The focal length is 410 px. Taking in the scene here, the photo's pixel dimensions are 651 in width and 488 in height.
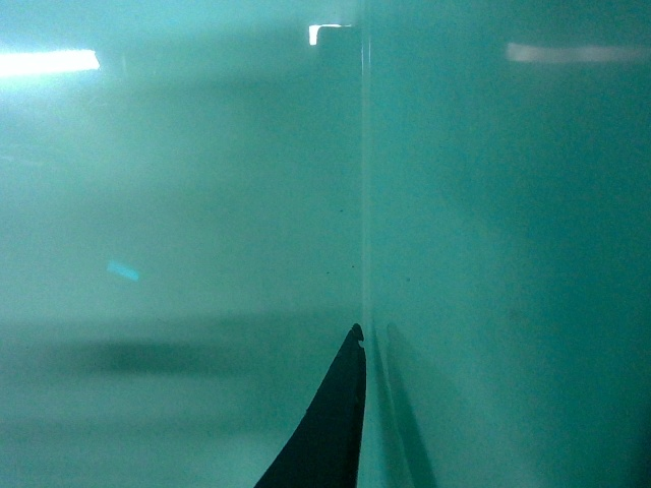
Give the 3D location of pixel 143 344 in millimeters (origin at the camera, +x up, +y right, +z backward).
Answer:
(-28, -56, -121)

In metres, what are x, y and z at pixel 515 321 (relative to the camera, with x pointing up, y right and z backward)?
(-0.015, 0.040, -0.088)

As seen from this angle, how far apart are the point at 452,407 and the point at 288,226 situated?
0.06 meters

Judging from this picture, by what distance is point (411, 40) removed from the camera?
0.10 meters

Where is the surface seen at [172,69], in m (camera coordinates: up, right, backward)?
(0.048, -0.042, -0.106)

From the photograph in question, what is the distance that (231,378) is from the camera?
4.64 inches

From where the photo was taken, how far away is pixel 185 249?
114mm

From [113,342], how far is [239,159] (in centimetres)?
6.8

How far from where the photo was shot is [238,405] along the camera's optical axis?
11.8cm

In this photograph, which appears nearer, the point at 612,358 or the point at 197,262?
the point at 612,358

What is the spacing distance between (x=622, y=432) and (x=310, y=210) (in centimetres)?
8.4

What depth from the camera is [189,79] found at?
0.11 meters

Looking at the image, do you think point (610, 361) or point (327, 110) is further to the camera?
point (327, 110)

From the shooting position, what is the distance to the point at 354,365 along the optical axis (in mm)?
85

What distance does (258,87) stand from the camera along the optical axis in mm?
106

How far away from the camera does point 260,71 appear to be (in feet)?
0.34

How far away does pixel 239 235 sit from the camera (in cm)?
11.2

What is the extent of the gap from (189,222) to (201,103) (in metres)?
0.03

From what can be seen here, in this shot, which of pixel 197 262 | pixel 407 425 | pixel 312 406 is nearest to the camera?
pixel 312 406

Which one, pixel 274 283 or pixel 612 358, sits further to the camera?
pixel 274 283

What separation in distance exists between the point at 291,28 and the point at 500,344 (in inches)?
3.57

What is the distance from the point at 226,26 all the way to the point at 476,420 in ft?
0.36

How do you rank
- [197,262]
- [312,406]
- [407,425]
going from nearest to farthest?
[312,406], [407,425], [197,262]
